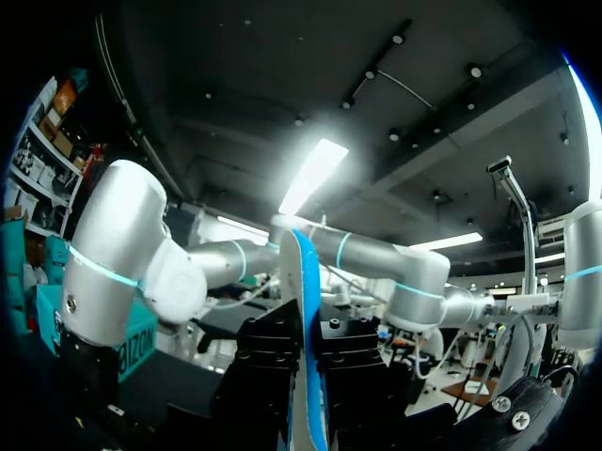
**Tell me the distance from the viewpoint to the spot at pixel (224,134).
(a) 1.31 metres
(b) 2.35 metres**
b

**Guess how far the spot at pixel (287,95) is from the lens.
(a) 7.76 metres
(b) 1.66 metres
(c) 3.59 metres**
b

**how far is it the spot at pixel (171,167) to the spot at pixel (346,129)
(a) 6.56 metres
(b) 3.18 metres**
b

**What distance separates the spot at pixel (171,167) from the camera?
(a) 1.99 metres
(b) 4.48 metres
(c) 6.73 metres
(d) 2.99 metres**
d

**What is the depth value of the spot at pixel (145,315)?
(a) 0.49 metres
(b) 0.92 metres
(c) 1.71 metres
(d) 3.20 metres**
a

